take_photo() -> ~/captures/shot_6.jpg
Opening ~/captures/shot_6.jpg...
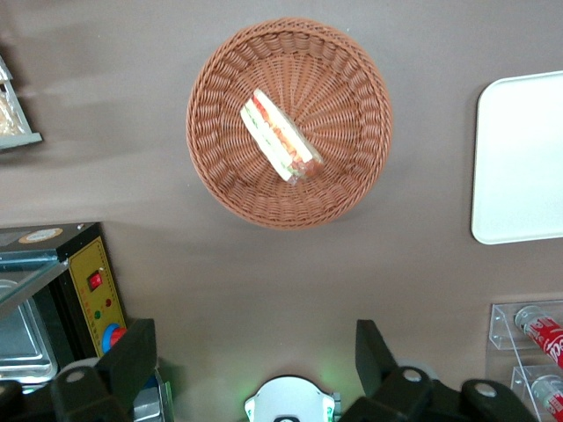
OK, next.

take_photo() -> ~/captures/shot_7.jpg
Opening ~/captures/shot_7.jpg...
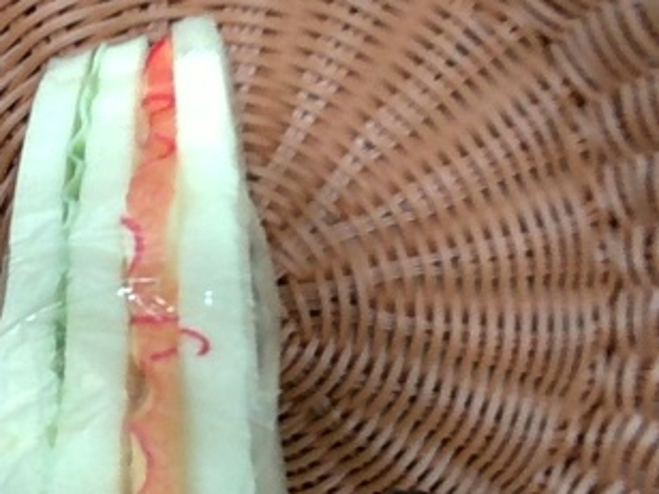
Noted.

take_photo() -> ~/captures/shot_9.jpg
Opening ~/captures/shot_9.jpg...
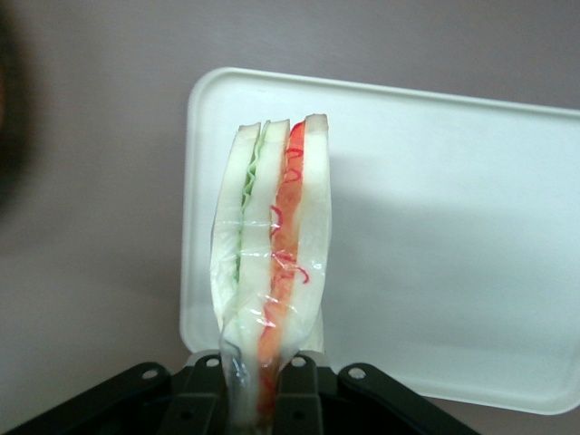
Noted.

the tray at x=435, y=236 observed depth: 29.8 centimetres
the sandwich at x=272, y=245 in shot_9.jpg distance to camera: 13.7 centimetres
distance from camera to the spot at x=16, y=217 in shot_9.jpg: 32.7 centimetres
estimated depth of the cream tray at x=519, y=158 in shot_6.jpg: 53.7 centimetres
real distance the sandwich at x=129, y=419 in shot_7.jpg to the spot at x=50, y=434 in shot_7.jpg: 1.4 centimetres
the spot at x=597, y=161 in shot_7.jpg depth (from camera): 23.4 centimetres
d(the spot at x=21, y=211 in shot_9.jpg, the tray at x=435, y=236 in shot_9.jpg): 37.6 centimetres
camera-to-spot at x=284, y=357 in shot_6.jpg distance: 68.3 centimetres
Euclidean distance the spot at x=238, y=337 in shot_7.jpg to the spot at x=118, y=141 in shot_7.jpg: 5.1 centimetres
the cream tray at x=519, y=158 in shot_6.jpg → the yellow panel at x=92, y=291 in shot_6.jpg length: 71.9 centimetres
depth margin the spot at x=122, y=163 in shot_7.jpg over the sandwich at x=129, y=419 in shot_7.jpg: 2.6 centimetres
